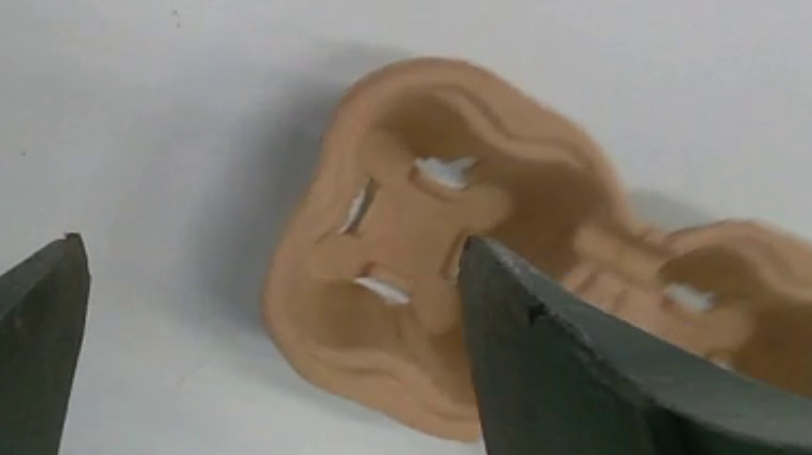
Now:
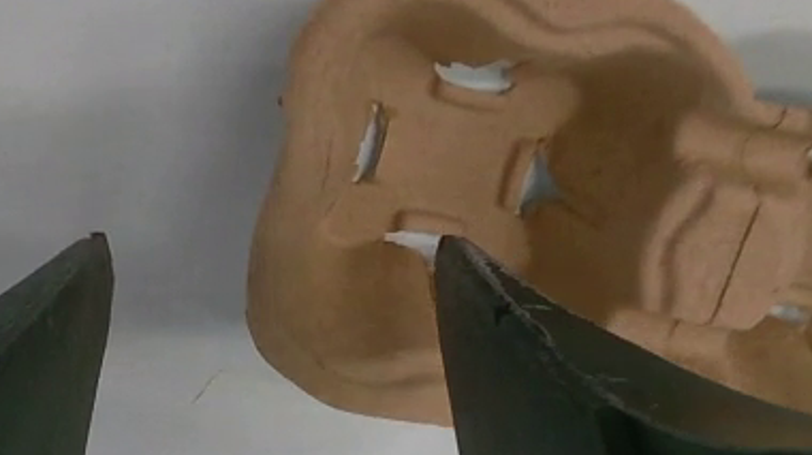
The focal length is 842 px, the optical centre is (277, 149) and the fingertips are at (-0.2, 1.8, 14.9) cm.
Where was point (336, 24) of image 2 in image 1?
[364, 102]
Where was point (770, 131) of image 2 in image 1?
[639, 243]
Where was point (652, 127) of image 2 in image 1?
[561, 227]
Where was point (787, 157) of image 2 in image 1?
[649, 266]
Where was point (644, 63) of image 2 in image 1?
[563, 178]
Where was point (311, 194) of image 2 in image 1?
[315, 232]
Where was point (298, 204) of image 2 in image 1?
[306, 236]
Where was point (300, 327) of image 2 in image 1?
[294, 331]
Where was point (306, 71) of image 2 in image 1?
[337, 132]
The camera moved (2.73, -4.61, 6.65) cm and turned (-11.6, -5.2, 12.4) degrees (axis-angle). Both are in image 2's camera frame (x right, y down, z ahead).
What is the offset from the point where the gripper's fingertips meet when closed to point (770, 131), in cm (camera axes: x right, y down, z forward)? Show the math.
Same point in image 1: (639, 243)
Lens distortion: small
Corrected for the turn = (639, 243) rotated by (11.6, 5.2, -12.4) degrees = (730, -19)
Disparity in y = -19 - 131 = -150 px
Pixels from centre = -19 - 149 = -168 px
Depth = (focal length * move down - pixels from centre * move ahead) / disparity = (842 * (-4.61) - (-168) * 6.65) / (-150) = (-3881.62 - (-1117.2)) / (-150) = -2764.42 / (-150) = 18.4 cm
Right of the camera = (x - centre x) * depth / focal length = (770 - 277) * 18.4 / 842 = 10.8 cm
Down from the camera = (y - centre y) * depth / focal length = (131 - 149) * 18.4 / 842 = -0.4 cm
From the fingertips = (right, down, depth) - fingertips = (10.8, -0.4, 18.4) - (-0.2, 1.8, 14.9) = (11.0, -2.2, 3.5) cm
Between the fingers? no
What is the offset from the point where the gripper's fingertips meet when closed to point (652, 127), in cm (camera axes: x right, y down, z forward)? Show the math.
Same point in image 1: (561, 227)
Lens distortion: small
Corrected for the turn = (561, 227) rotated by (11.6, 5.2, -12.4) degrees = (644, -18)
Disparity in y = -18 - 127 = -145 px
Pixels from centre = -18 - 149 = -167 px
Depth = (focal length * move down - pixels from centre * move ahead) / disparity = (842 * (-4.61) - (-167) * 6.65) / (-145) = (-3881.62 - (-1110.55)) / (-145) = -2771.07 / (-145) = 19.1 cm
Right of the camera = (x - centre x) * depth / focal length = (652 - 277) * 19.1 / 842 = 8.5 cm
Down from the camera = (y - centre y) * depth / focal length = (127 - 149) * 19.1 / 842 = -0.5 cm
From the fingertips = (right, down, depth) - fingertips = (8.5, -0.5, 19.1) - (-0.2, 1.8, 14.9) = (8.7, -2.3, 4.2) cm
Between the fingers? no
